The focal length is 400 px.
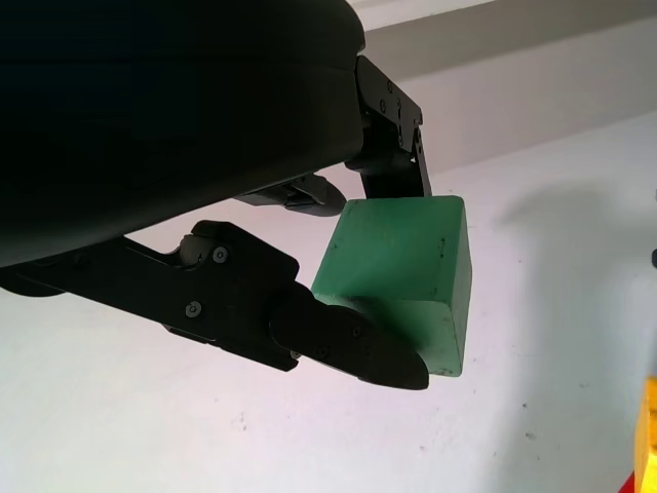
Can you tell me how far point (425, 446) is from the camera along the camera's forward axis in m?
0.27

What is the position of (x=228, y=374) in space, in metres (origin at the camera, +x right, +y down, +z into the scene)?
(-0.084, 0.111, 0.339)

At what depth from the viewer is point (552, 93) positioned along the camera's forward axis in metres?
0.46

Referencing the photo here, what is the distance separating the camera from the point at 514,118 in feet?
1.50

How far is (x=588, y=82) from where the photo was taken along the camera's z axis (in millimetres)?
462

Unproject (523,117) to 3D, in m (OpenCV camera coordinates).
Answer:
(0.223, -0.143, 0.456)

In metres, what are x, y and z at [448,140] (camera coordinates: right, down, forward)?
(0.136, -0.116, 0.454)

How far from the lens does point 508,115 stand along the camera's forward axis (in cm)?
45.7

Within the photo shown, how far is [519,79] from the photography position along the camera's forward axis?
0.47 metres

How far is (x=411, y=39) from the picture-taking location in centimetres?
47.4

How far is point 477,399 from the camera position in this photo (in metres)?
0.29

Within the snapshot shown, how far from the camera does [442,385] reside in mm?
300
